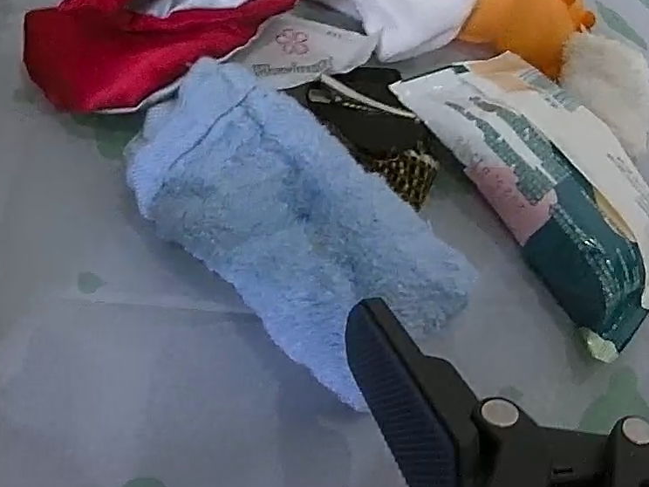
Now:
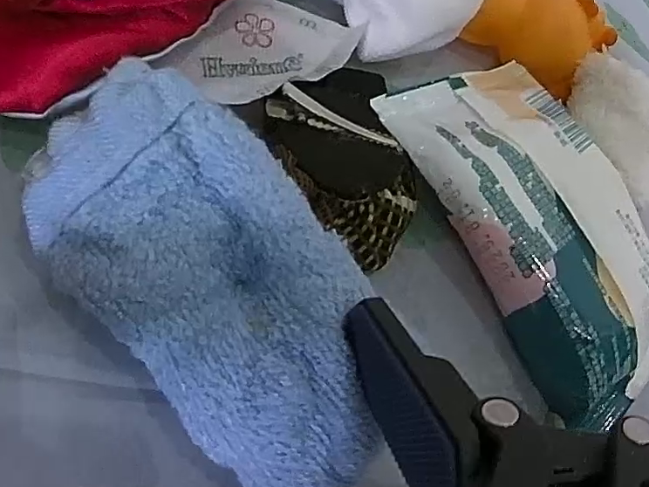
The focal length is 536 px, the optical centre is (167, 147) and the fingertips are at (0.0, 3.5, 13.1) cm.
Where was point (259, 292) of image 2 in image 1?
[318, 220]
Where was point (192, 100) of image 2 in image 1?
[254, 84]
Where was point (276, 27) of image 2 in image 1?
[309, 38]
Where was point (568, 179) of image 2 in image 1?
[561, 132]
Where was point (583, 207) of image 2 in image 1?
[576, 152]
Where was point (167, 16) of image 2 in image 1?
[225, 29]
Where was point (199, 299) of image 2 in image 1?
[273, 226]
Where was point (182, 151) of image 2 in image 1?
[250, 116]
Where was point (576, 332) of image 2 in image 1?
[583, 244]
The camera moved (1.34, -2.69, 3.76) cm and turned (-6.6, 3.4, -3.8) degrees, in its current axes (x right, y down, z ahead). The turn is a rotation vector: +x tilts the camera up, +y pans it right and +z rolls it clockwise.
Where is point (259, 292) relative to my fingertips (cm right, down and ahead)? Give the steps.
In image 1: (318, 220)
Lens distortion: small
Corrected for the turn = (318, 220) rotated by (6.6, -3.4, 3.8) degrees = (280, 166)
Disparity in y = 166 − 292 = -126 px
Pixels from centre = 166 − 147 = 19 px
Depth = (focal length × move down − pixels from centre × move ahead) / disparity = (536 × (-2.69) − 19 × 3.76) / (-126) = (-1441.84 − 71.44) / (-126) = -1513.28 / (-126) = 12.0 cm
Right of the camera ≈ 2.1 cm
Down from the camera ≈ 3.4 cm
From the fingertips = (right, down, depth) − fingertips = (2.1, 3.4, 12.0) − (0.0, 3.5, 13.1) = (2.1, -0.1, -1.1) cm
If I closed now, would that point be between the fingertips? maybe
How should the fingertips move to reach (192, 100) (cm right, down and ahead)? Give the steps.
In image 1: (254, 84)
Lens distortion: small
Corrected for the turn = (254, 84) rotated by (6.6, -3.4, 3.8) degrees = (229, 26)
Disparity in y = 26 − 100 = -74 px
Pixels from centre = 26 − 147 = -121 px
Depth = (focal length × move down − pixels from centre × move ahead) / disparity = (536 × (-2.69) − (-121) × 3.76) / (-74) = (-1441.84 − (-454.96)) / (-74) = -986.88 / (-74) = 13.3 cm
Right of the camera = (x − centre x) × depth / focal length = (192 − 167) × 13.3 / 536 = 0.6 cm
Down from the camera = (y − centre y) × depth / focal length = (100 − 147) × 13.3 / 536 = -1.2 cm
From the fingertips = (right, down, depth) − fingertips = (0.6, -1.2, 13.3) − (0.0, 3.5, 13.1) = (0.6, -4.7, 0.2) cm
If I closed now, would that point be between the fingertips? no
